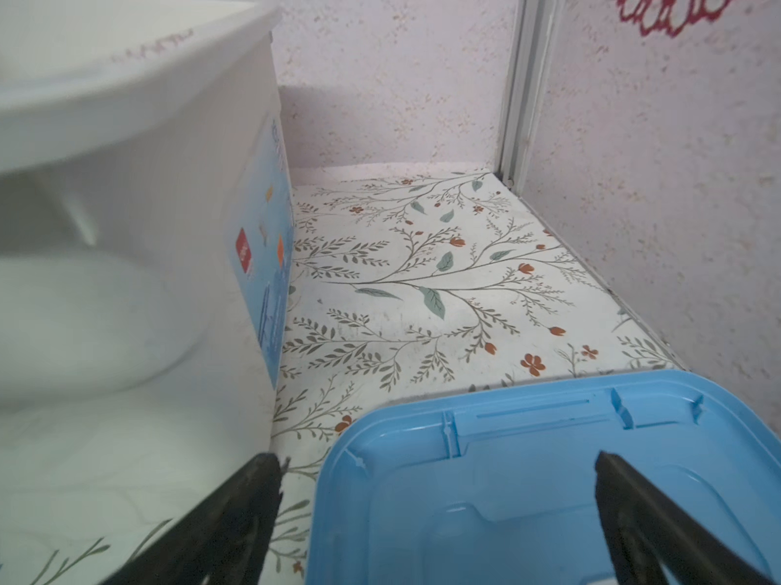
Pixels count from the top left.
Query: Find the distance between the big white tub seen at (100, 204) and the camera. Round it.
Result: That's 7 cm.
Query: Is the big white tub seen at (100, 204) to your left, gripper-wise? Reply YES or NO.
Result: YES
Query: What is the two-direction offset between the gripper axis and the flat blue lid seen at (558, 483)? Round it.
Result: Approximately 6 cm to the right and 8 cm down.
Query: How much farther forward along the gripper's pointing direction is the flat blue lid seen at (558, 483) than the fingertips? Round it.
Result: 5 cm from the fingertips.
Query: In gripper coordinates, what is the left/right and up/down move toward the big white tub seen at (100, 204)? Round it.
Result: To center the big white tub seen at (100, 204) on the tool axis, the gripper moves 7 cm to the left and 7 cm up.
